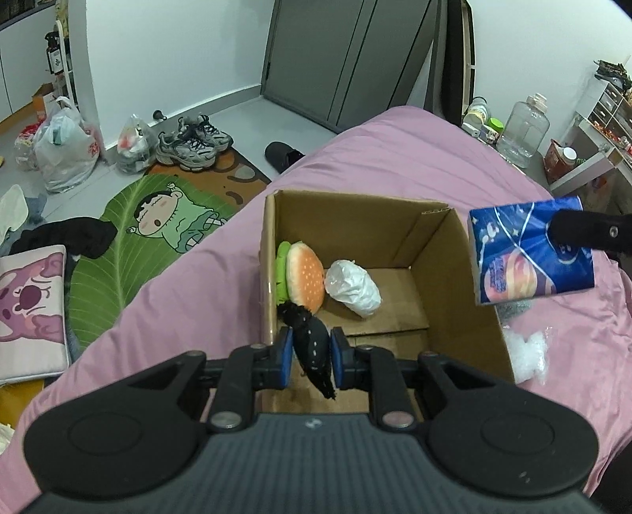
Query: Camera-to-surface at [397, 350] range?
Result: 25.0 centimetres
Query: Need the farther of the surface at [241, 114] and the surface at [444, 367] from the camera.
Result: the surface at [241, 114]
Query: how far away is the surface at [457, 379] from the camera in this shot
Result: 7.9 centimetres
